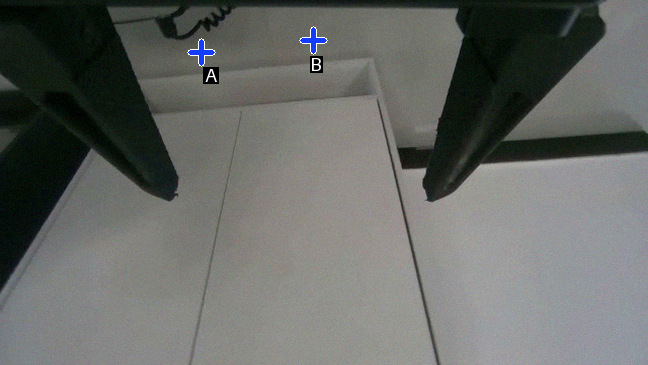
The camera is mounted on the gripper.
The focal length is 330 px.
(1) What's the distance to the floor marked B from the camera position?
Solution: 48 cm.
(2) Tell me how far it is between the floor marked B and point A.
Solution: 17 cm.
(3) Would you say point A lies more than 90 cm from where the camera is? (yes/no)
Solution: No.
